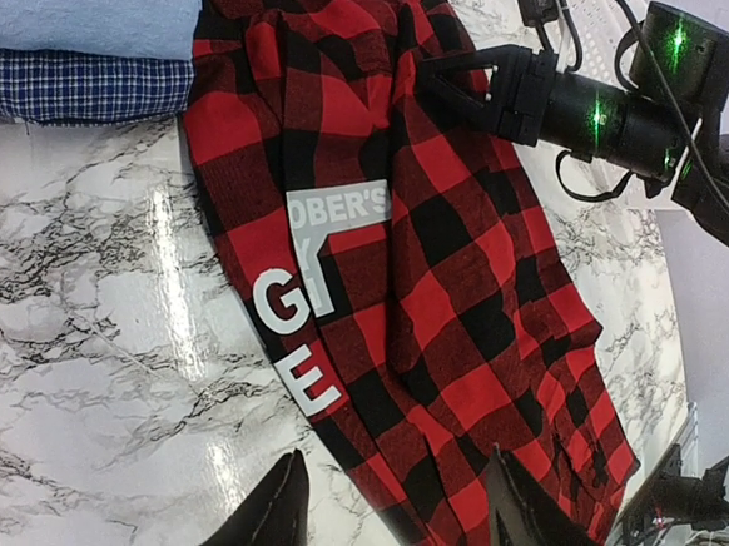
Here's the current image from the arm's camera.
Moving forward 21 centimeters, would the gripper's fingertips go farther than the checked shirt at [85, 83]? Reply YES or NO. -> YES.
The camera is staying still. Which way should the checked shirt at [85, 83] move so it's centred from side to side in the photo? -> right
